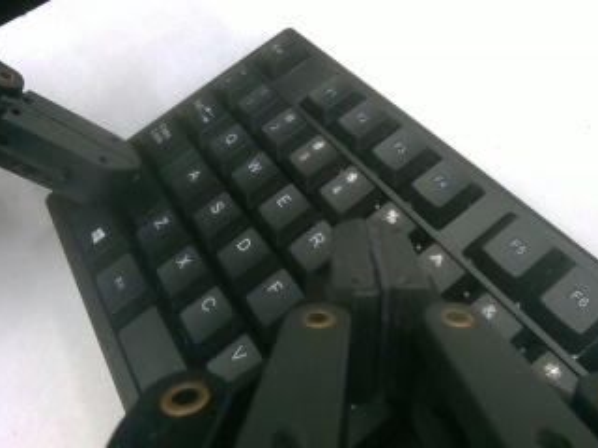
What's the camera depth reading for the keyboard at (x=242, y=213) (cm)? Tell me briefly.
Estimated at 13.6 cm.
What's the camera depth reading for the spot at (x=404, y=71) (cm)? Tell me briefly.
Estimated at 17.7 cm.
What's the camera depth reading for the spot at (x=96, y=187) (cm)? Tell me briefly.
Estimated at 14.9 cm.
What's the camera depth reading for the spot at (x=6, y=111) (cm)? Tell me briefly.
Estimated at 13.2 cm.
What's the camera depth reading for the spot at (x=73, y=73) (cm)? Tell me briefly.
Estimated at 23.7 cm.
